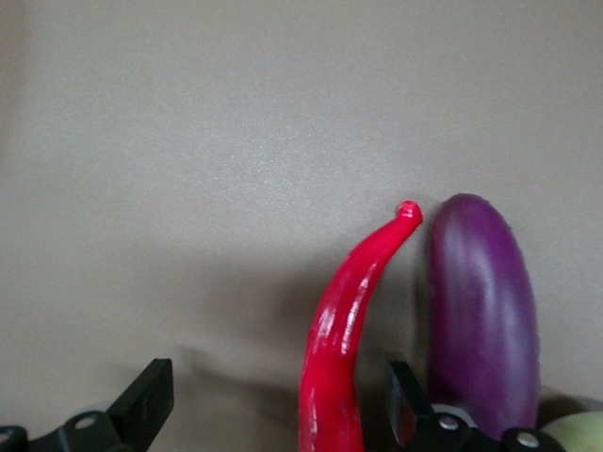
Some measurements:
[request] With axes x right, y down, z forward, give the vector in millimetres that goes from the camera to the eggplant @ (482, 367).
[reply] (66, 51, 135)
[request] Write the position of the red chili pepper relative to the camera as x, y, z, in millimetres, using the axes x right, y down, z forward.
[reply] (10, 68, 134)
